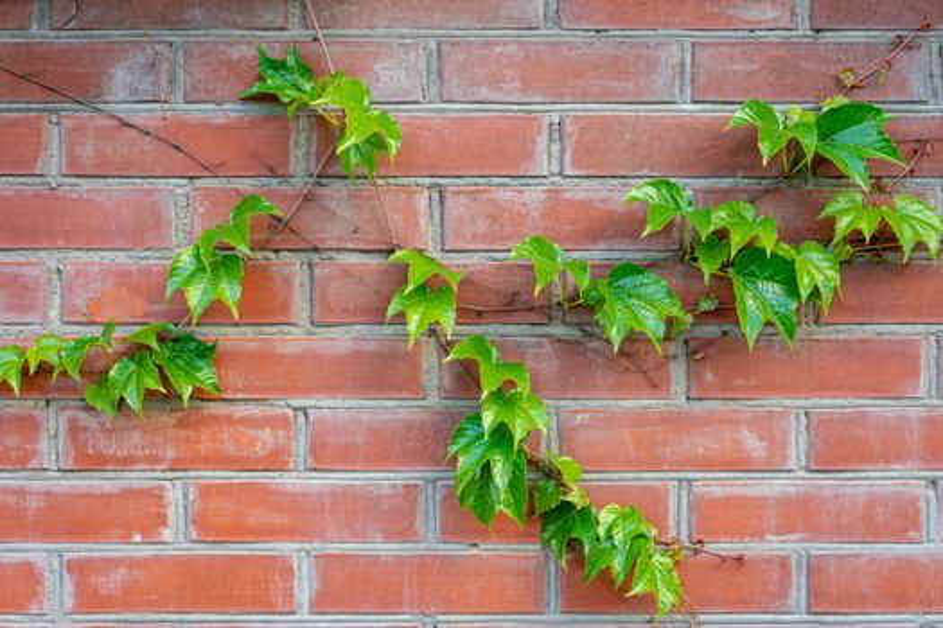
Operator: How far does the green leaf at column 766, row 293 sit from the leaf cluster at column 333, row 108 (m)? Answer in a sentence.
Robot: A straight line from the leaf cluster at column 333, row 108 to the green leaf at column 766, row 293 would be 0.46m long.
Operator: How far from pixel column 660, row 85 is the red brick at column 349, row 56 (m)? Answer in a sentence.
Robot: The straight-line distance between the red brick at column 349, row 56 and pixel column 660, row 85 is 0.31m.
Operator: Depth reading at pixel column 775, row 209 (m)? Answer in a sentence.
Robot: The camera sees pixel column 775, row 209 at a depth of 1.31m.
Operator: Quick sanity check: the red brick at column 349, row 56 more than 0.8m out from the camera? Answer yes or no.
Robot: yes
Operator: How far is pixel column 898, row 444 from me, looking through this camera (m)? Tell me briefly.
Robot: The depth of pixel column 898, row 444 is 1.31m.
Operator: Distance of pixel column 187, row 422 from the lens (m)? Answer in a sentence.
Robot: The range from the camera to pixel column 187, row 422 is 1.31m.
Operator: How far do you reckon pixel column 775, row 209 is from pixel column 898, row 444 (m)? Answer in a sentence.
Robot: The distance from pixel column 775, row 209 to pixel column 898, row 444 is 0.27m.
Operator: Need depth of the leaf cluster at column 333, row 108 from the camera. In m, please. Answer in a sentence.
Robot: In this image, the depth of the leaf cluster at column 333, row 108 is roughly 1.30m.
